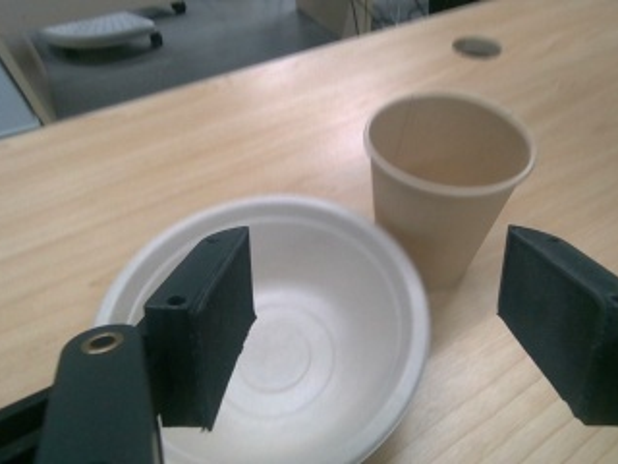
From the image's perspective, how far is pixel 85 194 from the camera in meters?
0.292

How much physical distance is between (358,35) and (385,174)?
1.675 meters

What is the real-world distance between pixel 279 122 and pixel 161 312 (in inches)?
11.32

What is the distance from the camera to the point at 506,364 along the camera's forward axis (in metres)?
0.195

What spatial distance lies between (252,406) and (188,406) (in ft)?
0.402

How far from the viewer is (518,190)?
0.275 metres

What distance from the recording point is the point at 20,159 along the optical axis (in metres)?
0.321

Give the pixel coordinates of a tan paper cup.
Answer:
[447,178]

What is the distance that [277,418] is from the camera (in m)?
0.184

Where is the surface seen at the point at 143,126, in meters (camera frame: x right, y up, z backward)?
(-0.132, 0.085, -0.344)

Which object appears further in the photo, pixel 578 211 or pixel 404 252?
pixel 578 211

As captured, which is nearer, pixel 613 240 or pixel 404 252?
pixel 404 252

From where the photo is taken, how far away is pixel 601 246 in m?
0.240

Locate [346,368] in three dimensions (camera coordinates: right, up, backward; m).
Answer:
(0.018, -0.063, -0.194)

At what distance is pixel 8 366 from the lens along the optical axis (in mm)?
211

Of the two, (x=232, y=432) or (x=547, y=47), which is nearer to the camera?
(x=232, y=432)

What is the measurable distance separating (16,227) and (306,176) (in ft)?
0.613

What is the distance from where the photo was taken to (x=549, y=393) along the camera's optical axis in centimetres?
18.5

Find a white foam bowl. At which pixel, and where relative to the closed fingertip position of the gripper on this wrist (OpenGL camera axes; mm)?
[311,339], offset (-15, -45, -95)
